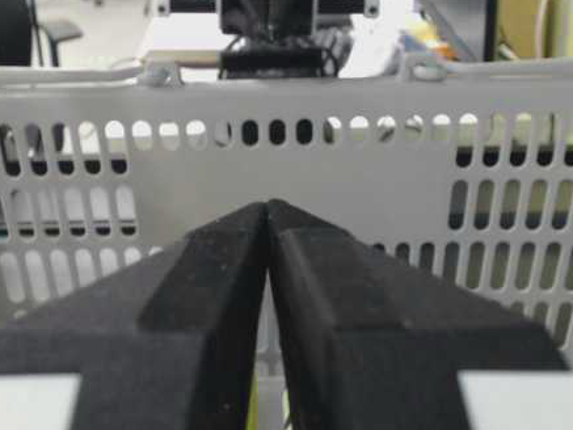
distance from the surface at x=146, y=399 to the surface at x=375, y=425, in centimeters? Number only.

2.2

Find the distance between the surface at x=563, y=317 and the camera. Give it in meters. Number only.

0.580

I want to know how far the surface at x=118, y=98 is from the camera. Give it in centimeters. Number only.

45.9

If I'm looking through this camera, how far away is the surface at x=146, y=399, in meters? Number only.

0.081

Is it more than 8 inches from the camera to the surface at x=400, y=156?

Yes.

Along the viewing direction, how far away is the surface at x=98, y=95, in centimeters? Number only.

45.7

